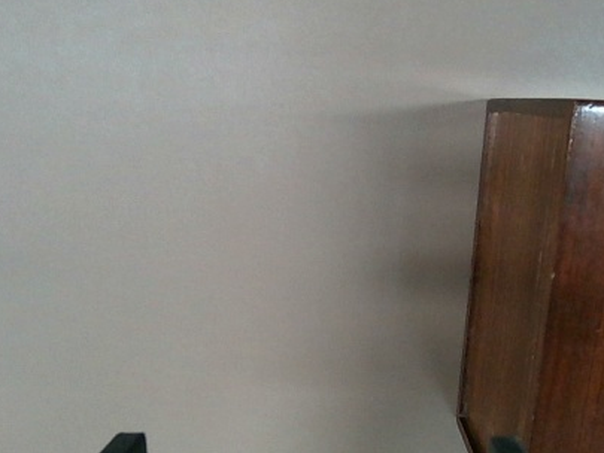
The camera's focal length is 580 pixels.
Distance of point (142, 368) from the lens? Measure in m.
~0.636 meters
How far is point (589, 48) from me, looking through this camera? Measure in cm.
~54.0 centimeters
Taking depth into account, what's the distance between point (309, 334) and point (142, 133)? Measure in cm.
~26.5 centimeters
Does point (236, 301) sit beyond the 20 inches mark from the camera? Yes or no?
yes
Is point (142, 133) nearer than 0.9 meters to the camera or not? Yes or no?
yes
